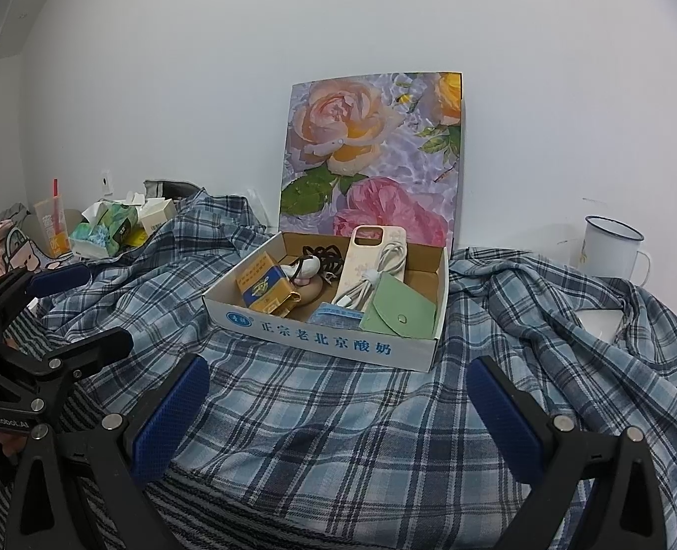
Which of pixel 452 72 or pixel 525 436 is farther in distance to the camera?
pixel 452 72

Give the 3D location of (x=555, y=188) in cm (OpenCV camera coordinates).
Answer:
(37.2, -14.5, 41.1)

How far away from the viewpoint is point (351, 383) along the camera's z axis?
24.5cm

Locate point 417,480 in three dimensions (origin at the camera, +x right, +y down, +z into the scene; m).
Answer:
(0.051, 0.133, 0.160)

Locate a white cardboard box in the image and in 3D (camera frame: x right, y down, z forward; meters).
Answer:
(327, 339), at (-0.010, 0.057, 0.266)

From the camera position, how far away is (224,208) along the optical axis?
54.6 cm

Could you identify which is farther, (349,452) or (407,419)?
(407,419)

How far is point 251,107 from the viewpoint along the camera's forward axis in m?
0.550

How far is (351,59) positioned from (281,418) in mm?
547

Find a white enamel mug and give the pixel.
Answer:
(610,250)

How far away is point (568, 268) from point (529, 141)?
22.1 cm

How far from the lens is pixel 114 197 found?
0.866 m

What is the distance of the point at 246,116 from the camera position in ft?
1.849

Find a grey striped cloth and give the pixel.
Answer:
(287, 528)

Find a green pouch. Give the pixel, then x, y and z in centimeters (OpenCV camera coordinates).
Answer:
[399,309], at (5.8, 3.3, 28.8)

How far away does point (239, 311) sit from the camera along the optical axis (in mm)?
289

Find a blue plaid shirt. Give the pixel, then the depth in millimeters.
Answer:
(337, 414), 217 millimeters

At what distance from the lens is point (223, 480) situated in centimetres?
16.0

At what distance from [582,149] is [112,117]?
1.270m

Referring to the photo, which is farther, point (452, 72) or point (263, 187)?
point (263, 187)

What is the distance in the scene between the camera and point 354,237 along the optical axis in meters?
0.397

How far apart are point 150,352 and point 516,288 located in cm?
41.0
